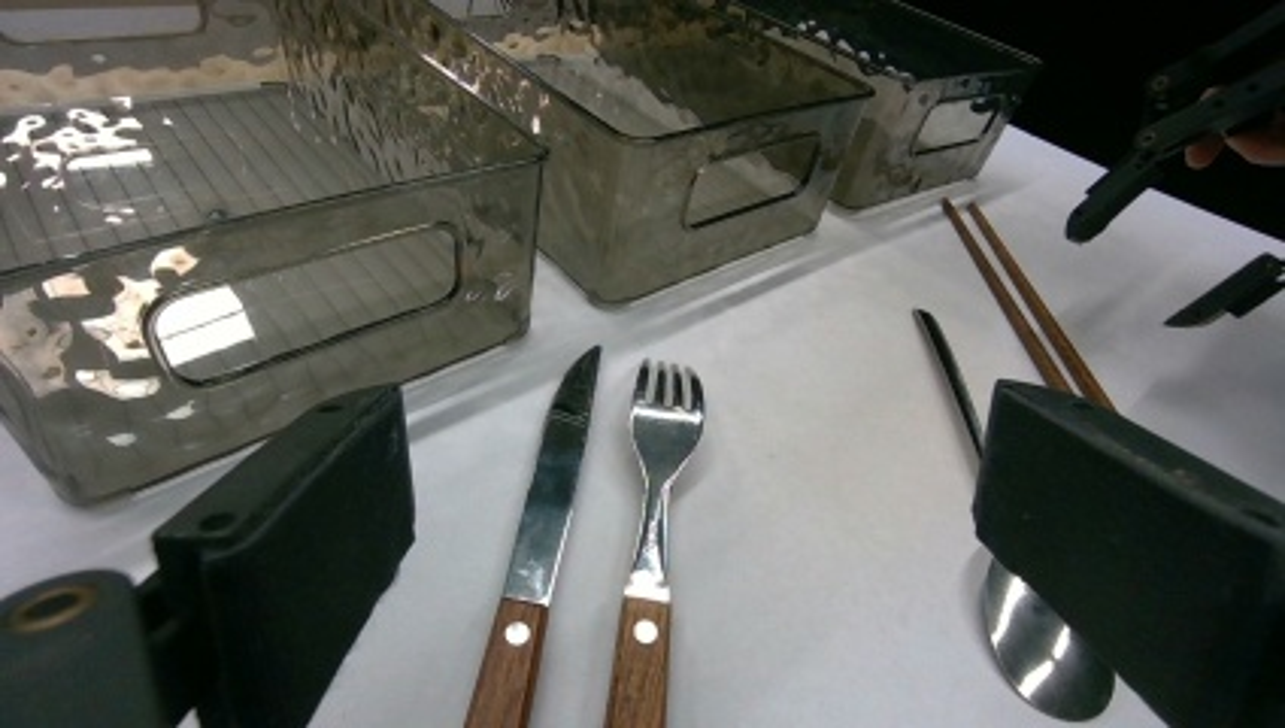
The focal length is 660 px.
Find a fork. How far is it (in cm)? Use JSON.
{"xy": [668, 414], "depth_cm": 22.4}
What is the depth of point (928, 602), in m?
0.201
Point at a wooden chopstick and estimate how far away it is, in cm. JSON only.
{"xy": [1050, 326], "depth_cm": 32.4}
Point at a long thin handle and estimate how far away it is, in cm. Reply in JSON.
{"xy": [516, 644], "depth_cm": 16.4}
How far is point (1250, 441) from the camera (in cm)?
28.6
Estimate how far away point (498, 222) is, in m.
0.209
